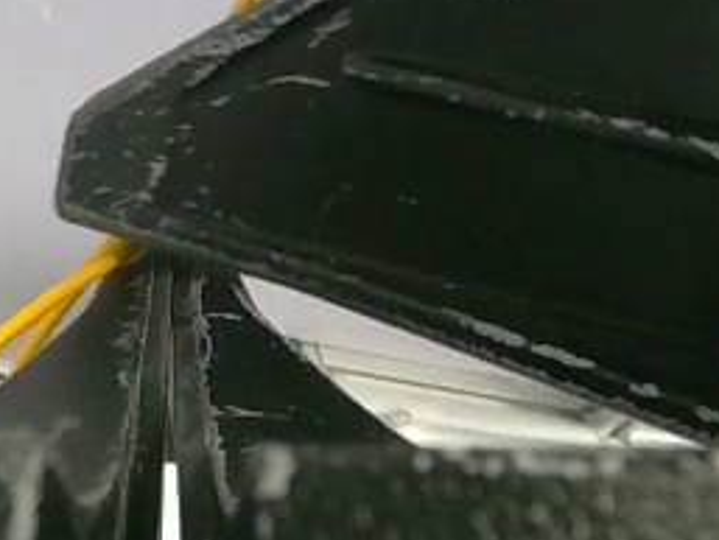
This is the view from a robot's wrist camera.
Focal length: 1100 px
The estimated depth of the spot at (546, 524) from the camera is 4 cm.
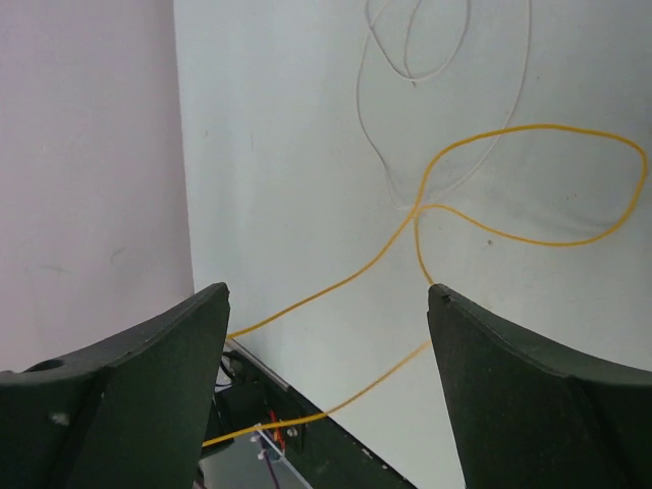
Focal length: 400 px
The estimated depth of the spot at (42, 147) from the camera is 61 cm.
